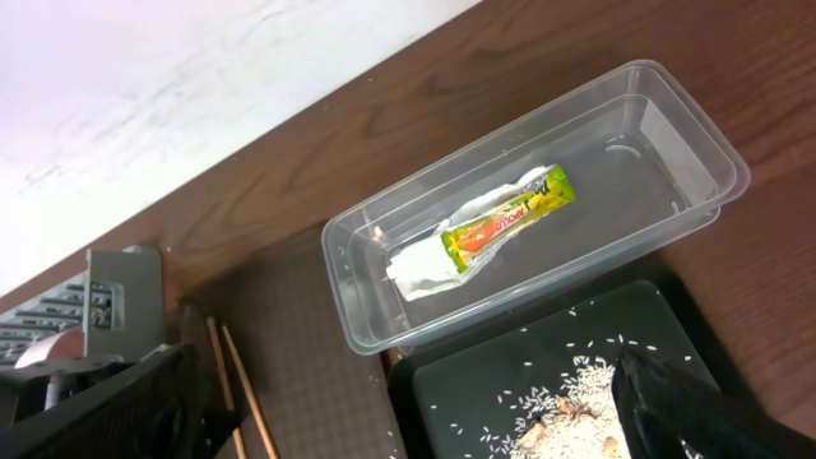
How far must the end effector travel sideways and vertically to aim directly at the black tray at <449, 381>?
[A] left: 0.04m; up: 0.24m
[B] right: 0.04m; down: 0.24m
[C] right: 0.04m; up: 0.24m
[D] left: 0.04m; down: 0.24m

[B]

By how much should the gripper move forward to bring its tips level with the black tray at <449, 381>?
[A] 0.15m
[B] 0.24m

[B]

